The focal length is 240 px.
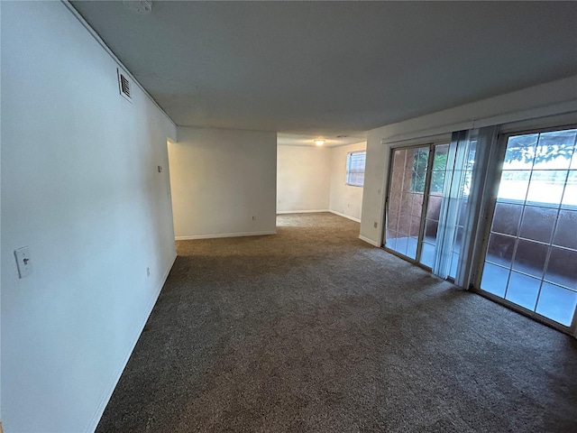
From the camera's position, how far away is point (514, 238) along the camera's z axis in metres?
2.72

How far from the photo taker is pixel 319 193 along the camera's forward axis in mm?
8727

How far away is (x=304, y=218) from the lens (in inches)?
297

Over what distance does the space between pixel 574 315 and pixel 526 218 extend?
0.98 metres

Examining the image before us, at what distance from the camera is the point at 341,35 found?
1.51 metres

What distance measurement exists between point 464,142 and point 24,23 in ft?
12.9

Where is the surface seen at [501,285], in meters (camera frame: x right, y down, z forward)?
(2.54, 0.82, 2.86)

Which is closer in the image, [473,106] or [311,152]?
[473,106]

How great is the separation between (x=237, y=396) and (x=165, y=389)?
51 cm

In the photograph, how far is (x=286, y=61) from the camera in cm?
188

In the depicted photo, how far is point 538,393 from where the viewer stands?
1672 millimetres

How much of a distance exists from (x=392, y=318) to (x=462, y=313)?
0.82 metres

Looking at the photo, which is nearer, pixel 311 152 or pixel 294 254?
pixel 294 254

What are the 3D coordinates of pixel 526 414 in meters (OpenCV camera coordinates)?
(1.52, 1.26, 1.53)

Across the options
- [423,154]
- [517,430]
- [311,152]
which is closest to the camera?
[517,430]

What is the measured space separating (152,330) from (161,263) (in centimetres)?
108

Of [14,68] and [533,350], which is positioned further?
[533,350]

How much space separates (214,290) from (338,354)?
1.74 meters

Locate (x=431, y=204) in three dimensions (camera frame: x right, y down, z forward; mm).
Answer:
(2209, -188, 3713)

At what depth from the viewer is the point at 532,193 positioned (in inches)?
101

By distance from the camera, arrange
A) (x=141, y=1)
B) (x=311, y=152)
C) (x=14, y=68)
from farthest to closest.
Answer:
(x=311, y=152)
(x=141, y=1)
(x=14, y=68)

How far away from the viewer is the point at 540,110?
2314 mm

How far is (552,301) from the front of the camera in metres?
2.46
